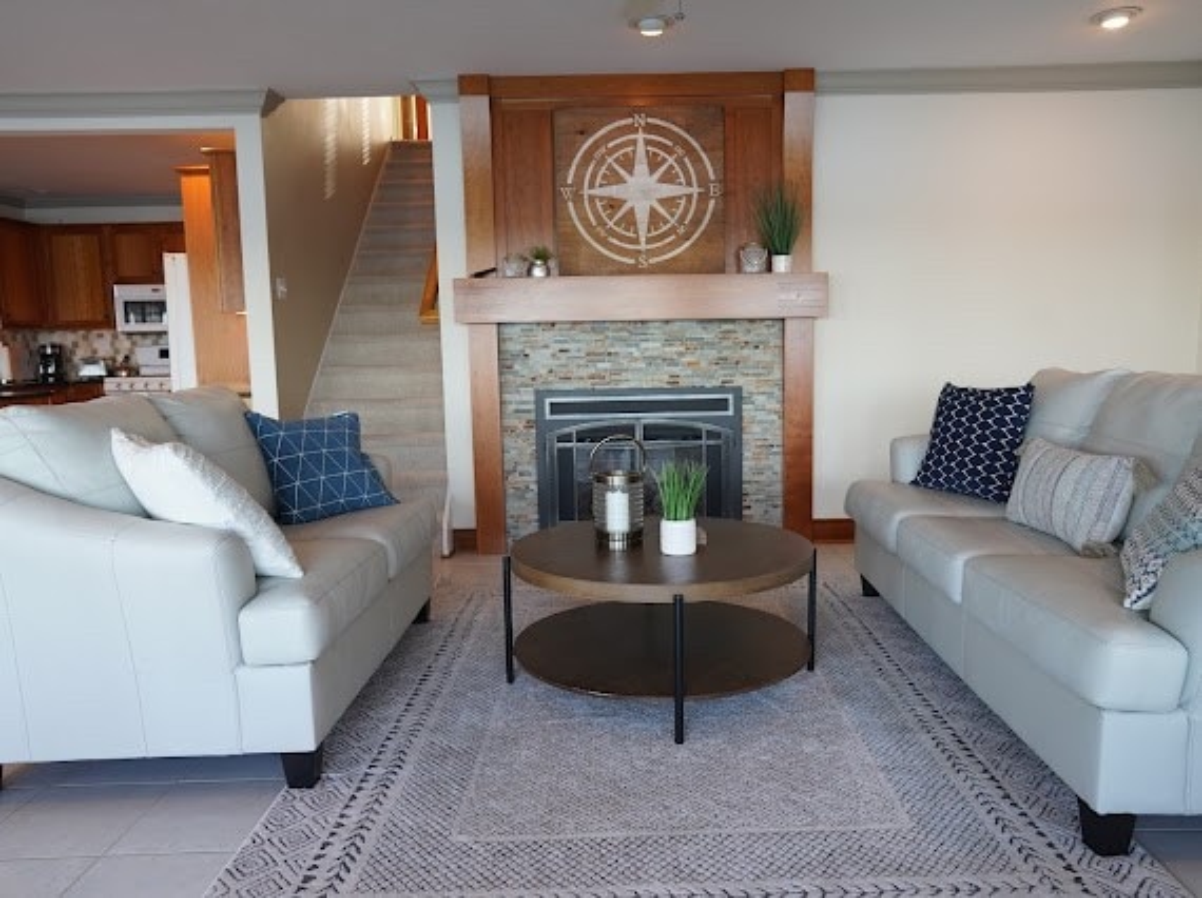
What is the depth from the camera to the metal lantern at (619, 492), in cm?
303.7
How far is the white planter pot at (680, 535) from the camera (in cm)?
289.3
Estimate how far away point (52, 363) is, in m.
8.27
